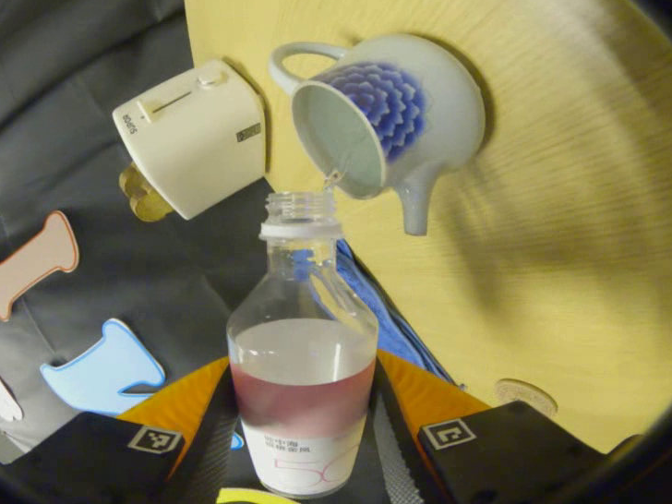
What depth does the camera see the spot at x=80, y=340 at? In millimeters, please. 390 millimeters
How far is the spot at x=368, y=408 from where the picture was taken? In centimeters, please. 12.1 centimeters
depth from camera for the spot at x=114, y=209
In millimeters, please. 450 millimeters
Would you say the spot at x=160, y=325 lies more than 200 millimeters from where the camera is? yes
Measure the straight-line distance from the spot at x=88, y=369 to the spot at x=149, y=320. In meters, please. 0.201 meters
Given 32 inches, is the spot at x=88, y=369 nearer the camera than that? yes
